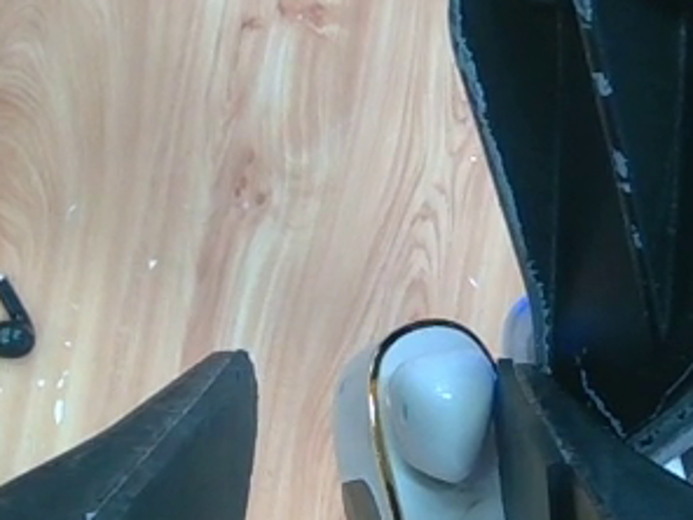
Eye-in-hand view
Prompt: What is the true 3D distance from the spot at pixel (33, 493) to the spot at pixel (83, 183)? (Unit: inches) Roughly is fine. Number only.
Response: 13

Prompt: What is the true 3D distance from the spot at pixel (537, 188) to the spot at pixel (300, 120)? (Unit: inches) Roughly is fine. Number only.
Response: 14

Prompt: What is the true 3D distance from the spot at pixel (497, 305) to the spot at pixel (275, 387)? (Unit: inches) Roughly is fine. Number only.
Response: 5

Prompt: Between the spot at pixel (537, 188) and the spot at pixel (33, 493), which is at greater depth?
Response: spot at pixel (537, 188)

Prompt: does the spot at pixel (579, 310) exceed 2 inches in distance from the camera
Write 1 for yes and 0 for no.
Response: 1

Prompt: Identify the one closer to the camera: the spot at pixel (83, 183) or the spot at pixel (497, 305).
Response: spot at pixel (83, 183)

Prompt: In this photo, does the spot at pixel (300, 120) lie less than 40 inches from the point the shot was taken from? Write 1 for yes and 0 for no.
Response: 1

